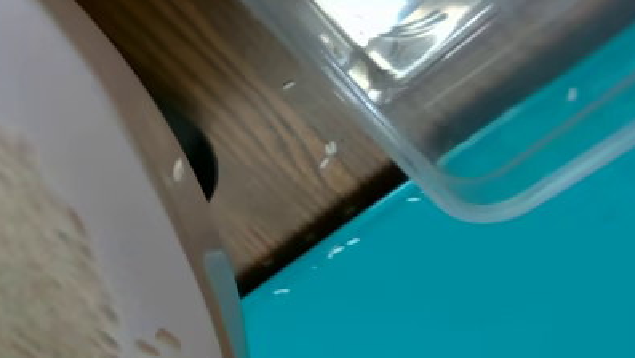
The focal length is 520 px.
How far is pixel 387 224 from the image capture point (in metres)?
0.266

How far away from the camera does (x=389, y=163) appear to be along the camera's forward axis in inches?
9.98

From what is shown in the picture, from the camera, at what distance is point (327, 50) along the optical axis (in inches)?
8.88

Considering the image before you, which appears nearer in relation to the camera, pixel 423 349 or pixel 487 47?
pixel 487 47

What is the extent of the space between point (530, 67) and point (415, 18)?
5.8 centimetres

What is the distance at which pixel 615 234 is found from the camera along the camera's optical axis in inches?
11.35

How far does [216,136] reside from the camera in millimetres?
235

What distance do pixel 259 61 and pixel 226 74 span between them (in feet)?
0.050

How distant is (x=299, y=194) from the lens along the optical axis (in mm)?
254

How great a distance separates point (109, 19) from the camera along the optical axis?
20.6cm

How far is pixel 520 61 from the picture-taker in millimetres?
241

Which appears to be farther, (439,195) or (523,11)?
(523,11)

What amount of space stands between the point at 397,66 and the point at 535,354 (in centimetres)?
20.0

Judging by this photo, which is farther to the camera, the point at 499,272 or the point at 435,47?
the point at 499,272

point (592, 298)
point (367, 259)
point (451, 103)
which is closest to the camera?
point (451, 103)

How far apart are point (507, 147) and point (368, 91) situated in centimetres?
7.2

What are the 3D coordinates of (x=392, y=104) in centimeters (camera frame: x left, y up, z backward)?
(-3.2, 3.3, -24.1)

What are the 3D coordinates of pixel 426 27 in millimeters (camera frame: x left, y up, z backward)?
(-44, 62, -228)

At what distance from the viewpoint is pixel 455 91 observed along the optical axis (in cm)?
24.3

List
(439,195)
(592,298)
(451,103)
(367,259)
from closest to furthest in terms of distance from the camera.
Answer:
1. (439,195)
2. (451,103)
3. (367,259)
4. (592,298)

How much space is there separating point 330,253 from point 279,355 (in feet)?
0.249

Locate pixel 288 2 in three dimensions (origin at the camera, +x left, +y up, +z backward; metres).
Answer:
(0.012, 0.071, -0.215)

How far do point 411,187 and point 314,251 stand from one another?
0.058m
